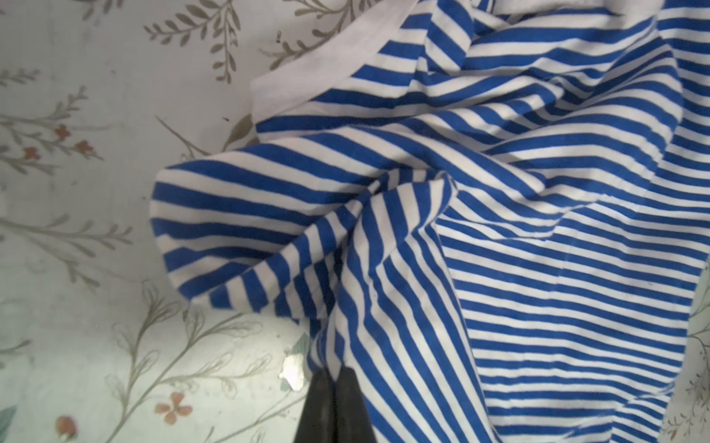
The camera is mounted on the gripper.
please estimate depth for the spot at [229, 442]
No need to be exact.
12 cm.

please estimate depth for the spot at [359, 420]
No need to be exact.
7 cm.

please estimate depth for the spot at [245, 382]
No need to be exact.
12 cm.

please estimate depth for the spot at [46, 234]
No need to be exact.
9 cm.

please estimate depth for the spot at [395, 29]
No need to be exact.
11 cm.

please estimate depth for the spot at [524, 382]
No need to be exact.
17 cm.

